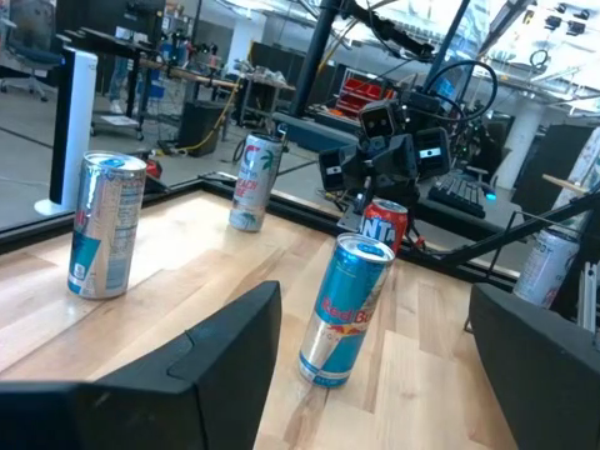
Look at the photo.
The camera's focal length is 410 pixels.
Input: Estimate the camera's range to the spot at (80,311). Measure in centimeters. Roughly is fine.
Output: It's roughly 38 cm from the lens.
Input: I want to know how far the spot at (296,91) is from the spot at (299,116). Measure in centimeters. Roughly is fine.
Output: Straight line: 8 cm.
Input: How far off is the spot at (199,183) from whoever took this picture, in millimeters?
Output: The camera is 804 mm from the spot at (199,183).
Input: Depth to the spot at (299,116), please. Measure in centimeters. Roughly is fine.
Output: I'd say 127 cm.
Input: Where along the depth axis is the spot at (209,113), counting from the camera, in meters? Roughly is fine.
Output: I'd estimate 4.05 m.
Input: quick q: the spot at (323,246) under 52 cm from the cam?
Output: No.
